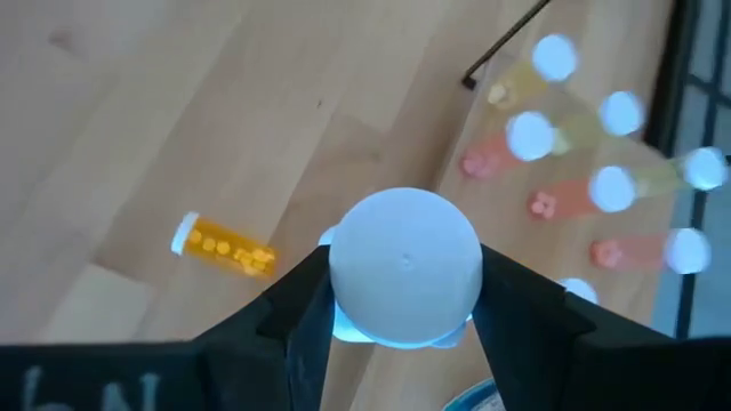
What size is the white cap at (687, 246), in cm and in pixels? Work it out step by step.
Physical span: about 2.6 cm
Endpoints: (687, 228), (687, 273)
Span in pixels = 273 - 228 = 45 px
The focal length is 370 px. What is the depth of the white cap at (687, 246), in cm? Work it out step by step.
Distance = focal length * physical span / span in pixels = 370 * 2.6 / 45 = 21.4 cm
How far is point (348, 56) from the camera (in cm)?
29.8
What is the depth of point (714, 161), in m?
0.24
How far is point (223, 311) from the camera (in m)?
0.24
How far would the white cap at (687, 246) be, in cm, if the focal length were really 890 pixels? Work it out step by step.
Distance = focal length * physical span / span in pixels = 890 * 2.6 / 45 = 51.4 cm
